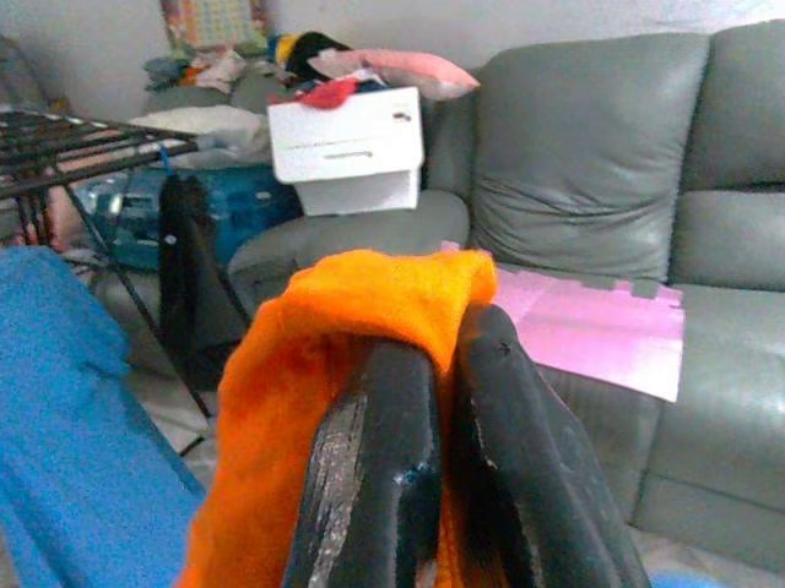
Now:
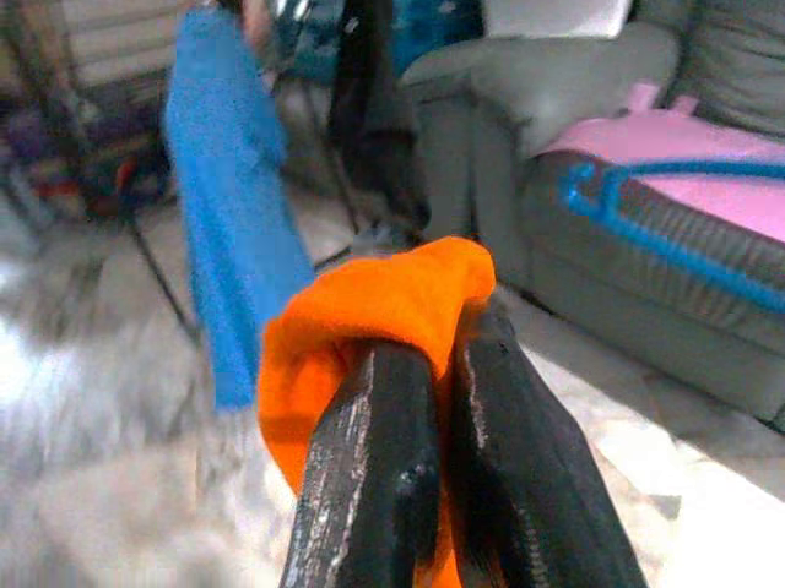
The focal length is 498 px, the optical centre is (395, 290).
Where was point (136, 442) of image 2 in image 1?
out of view
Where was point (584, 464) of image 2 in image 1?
on the gripper
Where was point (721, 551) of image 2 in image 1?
out of view
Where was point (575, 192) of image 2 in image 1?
hidden
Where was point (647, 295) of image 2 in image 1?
hidden
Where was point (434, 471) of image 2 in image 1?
on the gripper
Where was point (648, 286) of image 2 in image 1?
hidden
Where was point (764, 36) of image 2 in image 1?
[523, 198]
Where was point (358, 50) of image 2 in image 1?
[181, 261]
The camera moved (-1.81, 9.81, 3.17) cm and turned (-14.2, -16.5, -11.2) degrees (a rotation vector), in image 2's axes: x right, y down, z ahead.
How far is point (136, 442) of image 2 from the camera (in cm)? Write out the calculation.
Match in image 1: out of view, so can't triangulate
Depth by eye ≈ 102.9 cm
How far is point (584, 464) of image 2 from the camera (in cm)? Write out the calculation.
Match in image 1: it moves with the camera, so can't triangulate
Depth by eye ≈ 6.2 cm
